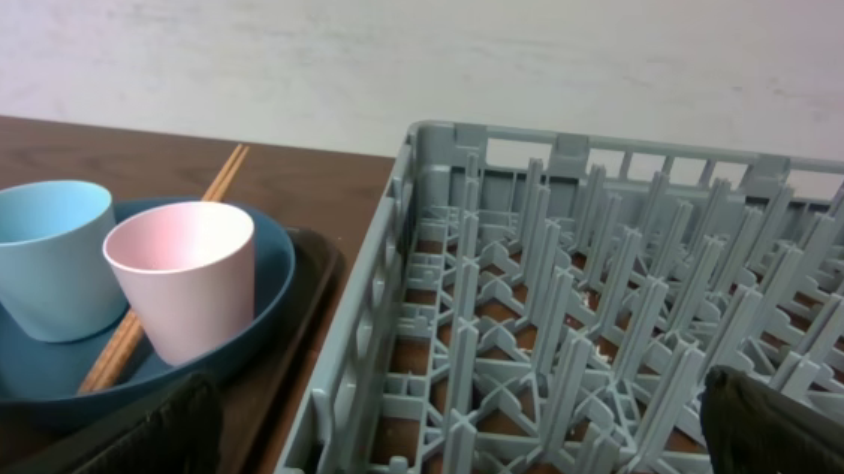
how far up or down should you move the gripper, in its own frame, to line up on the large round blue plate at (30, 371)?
Shift 12.2 cm down.

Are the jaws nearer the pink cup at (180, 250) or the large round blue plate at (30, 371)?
The pink cup is the nearer one.

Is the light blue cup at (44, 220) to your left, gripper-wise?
yes

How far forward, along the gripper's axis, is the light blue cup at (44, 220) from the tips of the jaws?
21.2 cm or so.

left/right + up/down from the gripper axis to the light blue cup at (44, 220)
Shift 26.4 cm left and 5.0 cm down.

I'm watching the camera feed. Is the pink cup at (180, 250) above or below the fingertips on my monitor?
In the picture, the pink cup at (180, 250) is above the fingertips.

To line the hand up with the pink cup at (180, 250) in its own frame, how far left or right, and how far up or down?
You'd move 17.2 cm left and 6.5 cm down.

